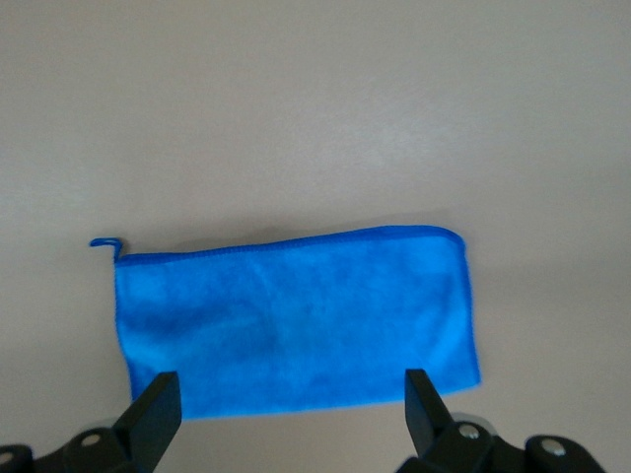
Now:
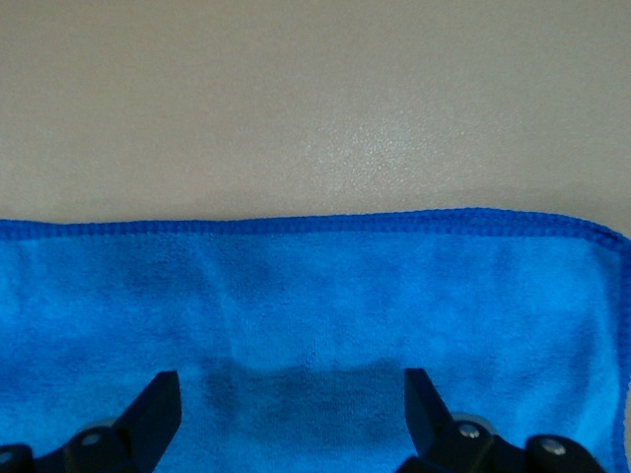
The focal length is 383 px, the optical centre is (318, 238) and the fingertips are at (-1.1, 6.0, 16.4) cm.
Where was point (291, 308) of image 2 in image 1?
[299, 283]
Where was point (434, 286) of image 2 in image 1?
[368, 266]
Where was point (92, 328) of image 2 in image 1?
[203, 302]
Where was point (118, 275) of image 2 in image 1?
[213, 275]
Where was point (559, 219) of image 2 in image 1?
[429, 226]
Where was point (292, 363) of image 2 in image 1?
[302, 310]
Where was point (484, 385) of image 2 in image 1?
[399, 313]
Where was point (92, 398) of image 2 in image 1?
[207, 335]
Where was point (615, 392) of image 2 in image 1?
[464, 310]
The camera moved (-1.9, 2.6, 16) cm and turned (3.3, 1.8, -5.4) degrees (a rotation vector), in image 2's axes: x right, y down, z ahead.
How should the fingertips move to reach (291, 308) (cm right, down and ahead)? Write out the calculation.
Same point in image 1: (299, 283)
Lens distortion: small, but the point shifts too little to triangulate reliably
Depth by eye ~ 15.8 cm
Right of the camera = (x - centre x) * depth / focal length = (291 - 318) * 15.8 / 383 = -1.1 cm
Down from the camera = (y - centre y) * depth / focal length = (308 - 238) * 15.8 / 383 = 2.9 cm
From the fingertips = (right, down, depth) - fingertips = (-1.1, 2.9, 15.8) - (-1.1, 6.0, 16.4) = (0.0, -3.1, -0.6) cm
Would closing now pinch that exact spot? no
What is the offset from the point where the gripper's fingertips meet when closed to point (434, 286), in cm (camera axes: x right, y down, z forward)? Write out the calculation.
Same point in image 1: (368, 266)
Lens distortion: small
Without the rotation = (368, 266) rotated by (-3.3, -1.8, 5.4) degrees = (352, 292)
Parallax in x = 352 - 434 = -82 px
Pixels from centre = 352 - 318 = 34 px
Depth = (focal length * move right - pixels from centre * move ahead) / parallax = (383 * (-1.9) - 34 * 16) / (-82) = (-727.7 - 544) / (-82) = -1271.7 / (-82) = 15.5 cm
Right of the camera = (x - centre x) * depth / focal length = (434 - 318) * 15.5 / 383 = 4.7 cm
Down from the camera = (y - centre y) * depth / focal length = (286 - 238) * 15.5 / 383 = 1.9 cm
From the fingertips = (right, down, depth) - fingertips = (4.7, 1.9, 15.5) - (-1.1, 6.0, 16.4) = (5.8, -4.1, -0.9) cm
Would closing now pinch that exact spot? no
